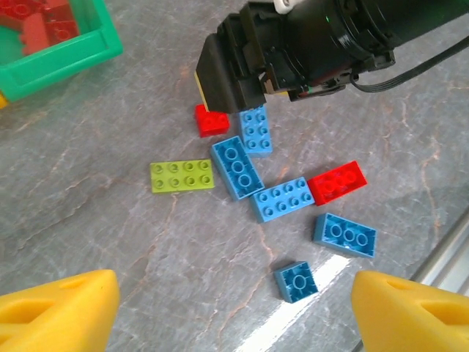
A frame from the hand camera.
[request] With the gripper held fixed, is a leftward move what the lime green studded plastic brick at (189, 175) needs to line up with it?
(1) Yes (2) No
[reply] (2)
[request] Pick the one closer to the gripper's fingertips: the small light blue lego at (354, 238) or the long light blue lego at (271, 203)?
(1) the small light blue lego (2) the long light blue lego
[reply] (2)
[request] With the lime green studded plastic brick at (189, 175) as the fixed target, is the small light blue lego at (354, 238) moved down or up in the image?
(1) down (2) up
[reply] (2)
[request] Will the fingertips stop short of the lime green studded plastic brick at (189, 175) if the gripper is pushed forward 40 centimeters?
(1) No (2) Yes
[reply] (1)
